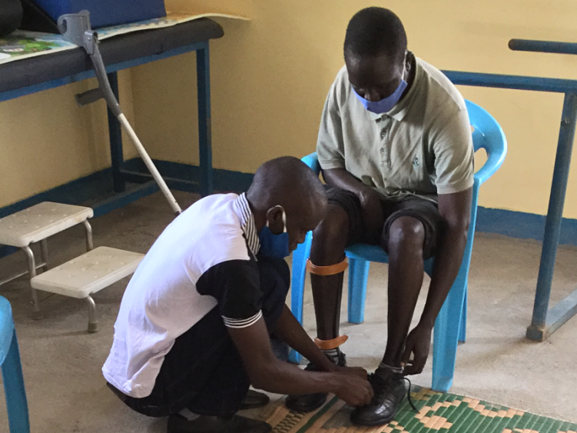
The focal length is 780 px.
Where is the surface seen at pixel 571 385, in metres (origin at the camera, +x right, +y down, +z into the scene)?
(0.86, 0.51, 2.34)

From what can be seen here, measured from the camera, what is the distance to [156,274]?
1898 mm

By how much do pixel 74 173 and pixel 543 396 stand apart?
2497mm

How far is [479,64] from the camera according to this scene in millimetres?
3386

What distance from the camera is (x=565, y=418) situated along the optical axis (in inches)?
85.5

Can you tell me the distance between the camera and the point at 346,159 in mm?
2355

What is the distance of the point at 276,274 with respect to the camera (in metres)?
2.03

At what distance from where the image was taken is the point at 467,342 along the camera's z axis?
2619 millimetres

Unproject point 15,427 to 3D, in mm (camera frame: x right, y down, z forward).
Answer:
(-715, 553, 2091)

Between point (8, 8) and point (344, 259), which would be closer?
point (344, 259)

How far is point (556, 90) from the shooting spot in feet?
7.86

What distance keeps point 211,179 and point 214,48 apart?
0.65 meters

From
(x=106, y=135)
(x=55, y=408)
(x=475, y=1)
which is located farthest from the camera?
(x=106, y=135)

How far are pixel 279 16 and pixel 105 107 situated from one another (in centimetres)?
98

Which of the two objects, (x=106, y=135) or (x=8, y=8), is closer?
(x=8, y=8)

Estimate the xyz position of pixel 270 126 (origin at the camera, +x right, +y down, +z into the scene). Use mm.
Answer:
(-86, -445, 3887)

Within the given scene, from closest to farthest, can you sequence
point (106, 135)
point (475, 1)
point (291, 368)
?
1. point (291, 368)
2. point (475, 1)
3. point (106, 135)

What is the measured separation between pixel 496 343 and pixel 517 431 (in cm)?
54

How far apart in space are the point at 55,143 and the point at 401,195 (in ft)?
6.66

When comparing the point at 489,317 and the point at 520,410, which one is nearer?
the point at 520,410

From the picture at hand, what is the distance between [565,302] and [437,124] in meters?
1.08

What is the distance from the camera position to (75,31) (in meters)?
2.79

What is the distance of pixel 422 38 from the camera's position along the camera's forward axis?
347 cm
